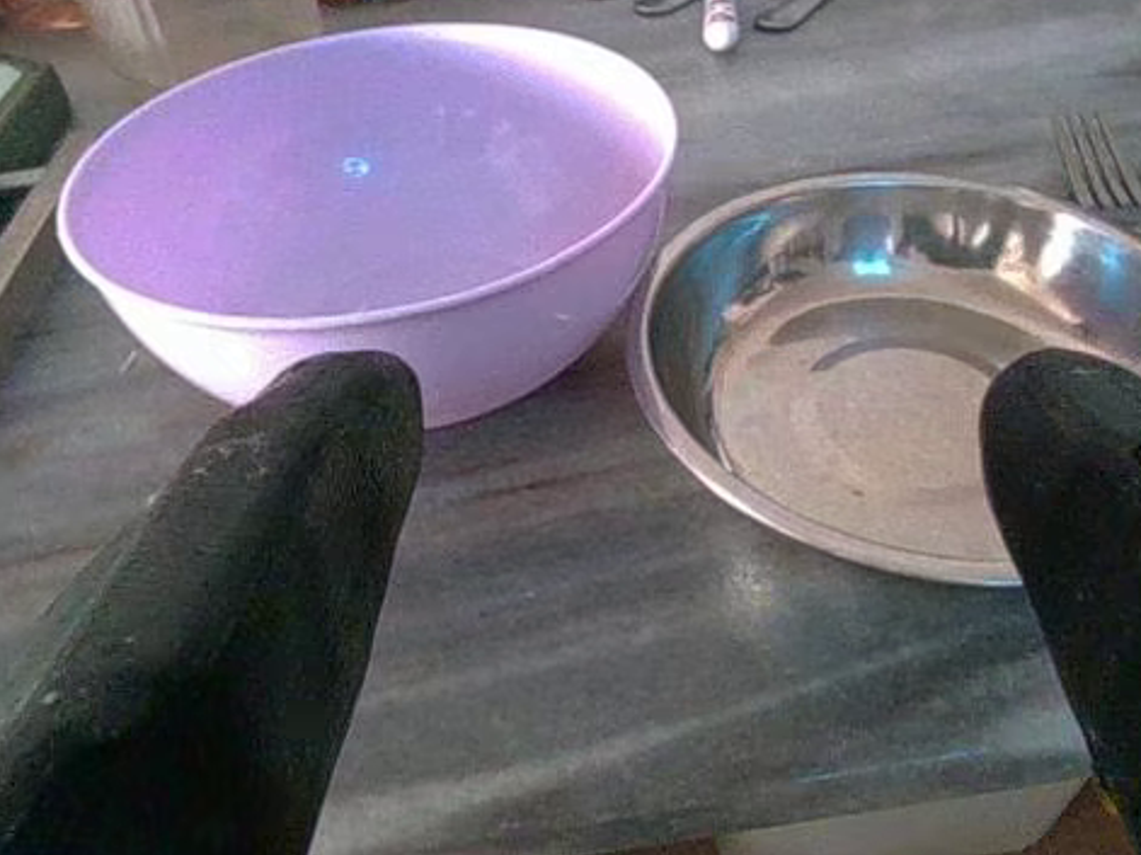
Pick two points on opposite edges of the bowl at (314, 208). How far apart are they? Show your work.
True span ≈ 13.4 cm
Edge pixels: (69, 181), (652, 246)
Apparent span = √((652 - 69)² + (246 - 181)²) = 587 px
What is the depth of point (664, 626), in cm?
19.4
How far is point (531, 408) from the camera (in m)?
0.239
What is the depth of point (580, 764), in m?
0.174
